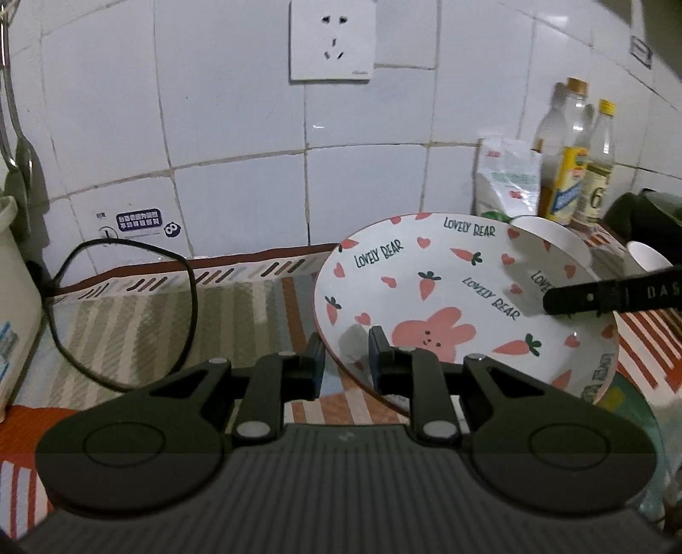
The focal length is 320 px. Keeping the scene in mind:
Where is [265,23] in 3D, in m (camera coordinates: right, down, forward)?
(-0.077, -0.236, 0.240)

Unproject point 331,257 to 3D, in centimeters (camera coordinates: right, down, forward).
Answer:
(-0.8, -0.4, 21.6)

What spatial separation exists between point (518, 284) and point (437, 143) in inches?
8.81

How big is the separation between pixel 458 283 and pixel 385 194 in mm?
198

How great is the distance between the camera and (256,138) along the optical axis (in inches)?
12.33

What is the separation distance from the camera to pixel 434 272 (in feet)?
0.781

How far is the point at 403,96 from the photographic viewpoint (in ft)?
1.057

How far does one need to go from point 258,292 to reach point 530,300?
26.7cm

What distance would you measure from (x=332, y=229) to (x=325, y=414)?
240mm

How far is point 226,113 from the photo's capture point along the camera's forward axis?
0.288 metres

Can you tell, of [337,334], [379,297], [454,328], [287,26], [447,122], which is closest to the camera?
[337,334]

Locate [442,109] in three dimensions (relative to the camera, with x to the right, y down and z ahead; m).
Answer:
(0.120, -0.187, 0.340)

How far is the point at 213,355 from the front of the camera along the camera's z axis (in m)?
0.269

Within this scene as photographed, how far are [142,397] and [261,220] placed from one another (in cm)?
32.5

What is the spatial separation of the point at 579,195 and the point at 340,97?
1.393 feet

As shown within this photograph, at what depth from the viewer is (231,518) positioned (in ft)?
0.115

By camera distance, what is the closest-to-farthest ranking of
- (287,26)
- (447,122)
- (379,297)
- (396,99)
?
(379,297) → (287,26) → (396,99) → (447,122)

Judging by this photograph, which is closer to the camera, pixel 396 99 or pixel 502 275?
pixel 502 275

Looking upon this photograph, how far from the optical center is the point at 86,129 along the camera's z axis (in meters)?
0.241

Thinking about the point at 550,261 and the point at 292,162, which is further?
the point at 292,162

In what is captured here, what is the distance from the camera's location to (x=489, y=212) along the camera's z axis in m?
0.413

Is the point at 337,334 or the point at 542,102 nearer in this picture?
the point at 337,334

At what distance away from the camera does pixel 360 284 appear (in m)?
0.219
